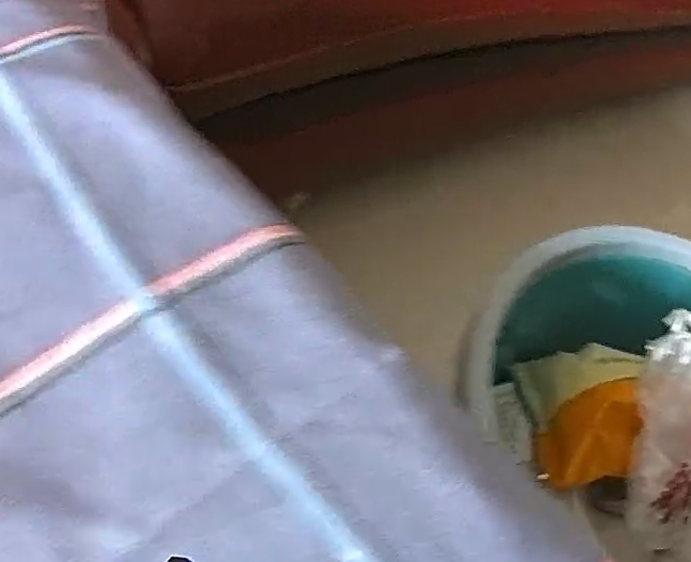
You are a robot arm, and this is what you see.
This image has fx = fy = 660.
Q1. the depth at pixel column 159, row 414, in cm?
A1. 17.0 centimeters

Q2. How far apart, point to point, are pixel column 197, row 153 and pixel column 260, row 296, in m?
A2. 0.070 meters

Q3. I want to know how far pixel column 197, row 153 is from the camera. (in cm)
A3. 23.4 centimeters

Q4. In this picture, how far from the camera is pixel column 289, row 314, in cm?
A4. 19.6 centimeters

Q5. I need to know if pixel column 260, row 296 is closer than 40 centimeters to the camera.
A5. yes

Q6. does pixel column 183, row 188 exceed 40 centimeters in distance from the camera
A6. no

